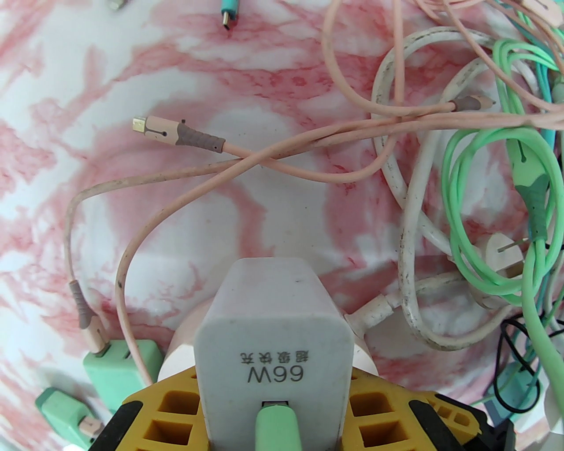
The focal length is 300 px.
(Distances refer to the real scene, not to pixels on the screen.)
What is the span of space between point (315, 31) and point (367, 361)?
0.452 feet

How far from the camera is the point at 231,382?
47mm

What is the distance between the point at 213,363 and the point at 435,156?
0.394 ft

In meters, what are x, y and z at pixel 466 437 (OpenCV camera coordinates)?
(0.086, 0.093, 0.080)

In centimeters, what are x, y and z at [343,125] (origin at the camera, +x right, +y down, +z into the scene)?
(2.8, -4.0, 11.1)

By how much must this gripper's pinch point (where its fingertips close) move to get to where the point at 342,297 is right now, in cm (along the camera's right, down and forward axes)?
(3.7, -1.4, 3.8)

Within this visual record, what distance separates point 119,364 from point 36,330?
0.09m

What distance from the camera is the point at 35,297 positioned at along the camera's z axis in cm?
12.9

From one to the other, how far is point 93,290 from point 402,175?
0.16 m

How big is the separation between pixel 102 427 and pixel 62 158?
166mm

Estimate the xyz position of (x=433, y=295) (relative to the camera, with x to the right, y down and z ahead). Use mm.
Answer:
(82, 35, 132)

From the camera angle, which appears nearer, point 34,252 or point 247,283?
point 247,283

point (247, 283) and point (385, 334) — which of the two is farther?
point (385, 334)

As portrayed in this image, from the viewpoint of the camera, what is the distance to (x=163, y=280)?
12.7cm

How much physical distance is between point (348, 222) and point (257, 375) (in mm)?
86

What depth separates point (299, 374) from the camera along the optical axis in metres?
0.05

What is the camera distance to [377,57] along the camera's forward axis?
10.4 cm

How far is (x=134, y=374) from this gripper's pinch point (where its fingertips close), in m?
0.06

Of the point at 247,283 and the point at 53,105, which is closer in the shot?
the point at 247,283

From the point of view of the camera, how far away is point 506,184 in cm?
11.8

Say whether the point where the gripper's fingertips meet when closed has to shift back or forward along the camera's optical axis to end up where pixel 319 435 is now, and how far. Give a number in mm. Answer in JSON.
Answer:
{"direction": "back", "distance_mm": 43}

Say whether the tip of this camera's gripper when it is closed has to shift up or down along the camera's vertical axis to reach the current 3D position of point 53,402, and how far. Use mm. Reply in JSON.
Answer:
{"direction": "down", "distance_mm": 79}

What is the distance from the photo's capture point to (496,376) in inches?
5.71

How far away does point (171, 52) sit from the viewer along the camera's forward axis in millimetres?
102

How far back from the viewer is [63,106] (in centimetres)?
10.5
